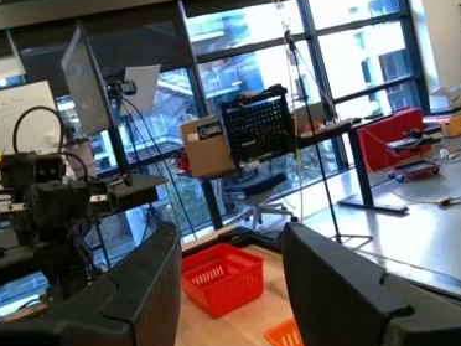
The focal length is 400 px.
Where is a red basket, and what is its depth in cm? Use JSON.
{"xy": [223, 293], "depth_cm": 59.8}
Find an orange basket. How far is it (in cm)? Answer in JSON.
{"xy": [284, 337], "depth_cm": 42.3}
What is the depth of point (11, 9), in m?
3.330
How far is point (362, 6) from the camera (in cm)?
481.1
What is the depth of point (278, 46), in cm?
441.0
